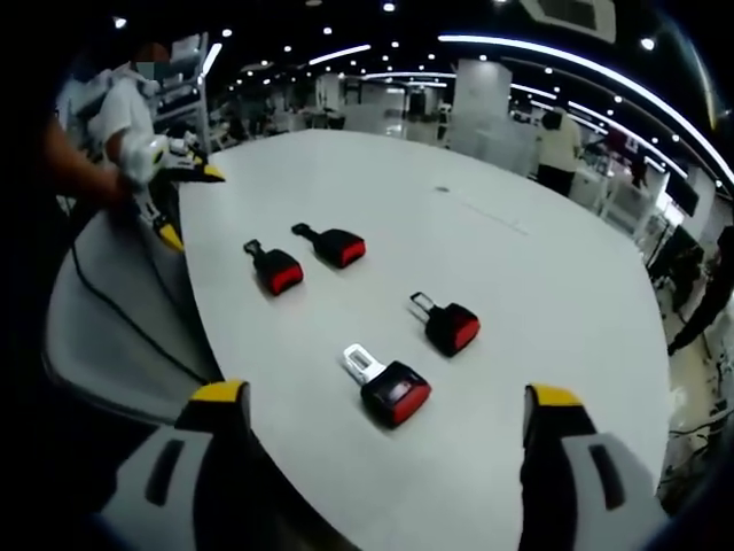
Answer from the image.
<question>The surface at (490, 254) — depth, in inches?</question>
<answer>In this image, the depth of the surface at (490, 254) is roughly 15.4 inches.</answer>
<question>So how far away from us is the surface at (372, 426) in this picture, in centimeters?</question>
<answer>The camera is separated from the surface at (372, 426) by 18.7 centimeters.</answer>
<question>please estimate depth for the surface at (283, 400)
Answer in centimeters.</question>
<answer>The range from the camera to the surface at (283, 400) is 19.9 centimeters.</answer>
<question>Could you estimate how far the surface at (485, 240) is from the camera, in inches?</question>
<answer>The camera sees the surface at (485, 240) at a depth of 16.8 inches.</answer>
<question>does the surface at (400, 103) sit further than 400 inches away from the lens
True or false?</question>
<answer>False.</answer>
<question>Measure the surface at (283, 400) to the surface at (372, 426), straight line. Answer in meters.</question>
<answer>Measured in 3D, the distance from the surface at (283, 400) to the surface at (372, 426) is 0.086 meters.</answer>
